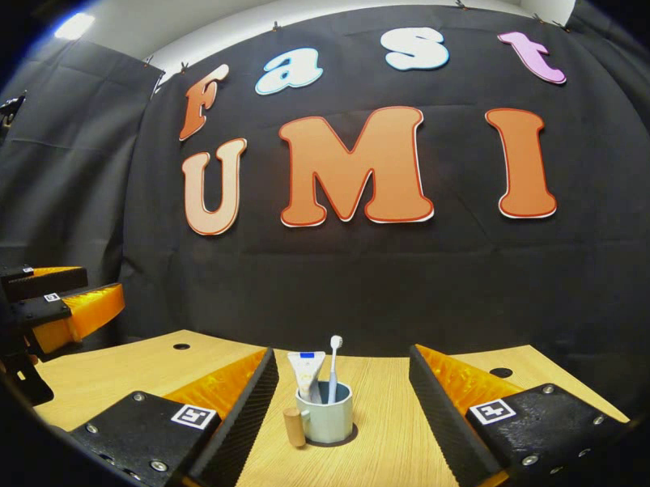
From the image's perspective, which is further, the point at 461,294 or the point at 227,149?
the point at 227,149

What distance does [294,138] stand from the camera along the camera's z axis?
0.599 m

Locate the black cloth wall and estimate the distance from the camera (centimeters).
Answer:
[383,280], 55.6 centimeters

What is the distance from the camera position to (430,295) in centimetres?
51.9

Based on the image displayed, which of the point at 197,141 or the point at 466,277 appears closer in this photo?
the point at 466,277

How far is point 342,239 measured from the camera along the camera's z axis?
0.583 meters

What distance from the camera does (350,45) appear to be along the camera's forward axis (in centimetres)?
53.8

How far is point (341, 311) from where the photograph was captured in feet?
1.962

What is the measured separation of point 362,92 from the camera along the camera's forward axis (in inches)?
21.02

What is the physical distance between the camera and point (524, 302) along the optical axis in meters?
0.436

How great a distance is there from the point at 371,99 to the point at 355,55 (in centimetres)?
20.2

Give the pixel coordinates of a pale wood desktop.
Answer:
(376,459)

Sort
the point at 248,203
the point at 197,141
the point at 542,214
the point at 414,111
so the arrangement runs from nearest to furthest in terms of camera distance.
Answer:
the point at 542,214 < the point at 414,111 < the point at 248,203 < the point at 197,141

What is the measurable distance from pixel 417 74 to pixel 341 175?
36.0 centimetres

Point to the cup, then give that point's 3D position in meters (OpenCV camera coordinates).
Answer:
[326, 419], at (-0.001, 0.247, 0.250)

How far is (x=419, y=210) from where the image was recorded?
0.507m

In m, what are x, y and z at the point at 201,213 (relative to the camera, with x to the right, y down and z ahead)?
(-0.393, -0.105, 0.757)

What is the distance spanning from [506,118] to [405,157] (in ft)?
0.913

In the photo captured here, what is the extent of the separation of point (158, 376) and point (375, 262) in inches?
22.61

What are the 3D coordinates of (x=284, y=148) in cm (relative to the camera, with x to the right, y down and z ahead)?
(-10.6, -27.5, 61.8)
